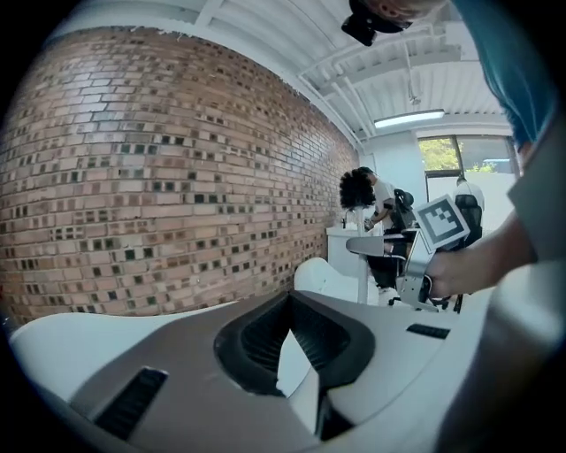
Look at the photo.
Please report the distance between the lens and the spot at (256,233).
approx. 89.5 cm

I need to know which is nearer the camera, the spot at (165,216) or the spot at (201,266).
the spot at (165,216)

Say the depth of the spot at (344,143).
approx. 210.1 cm

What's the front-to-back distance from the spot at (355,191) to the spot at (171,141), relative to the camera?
approx. 23.3 cm

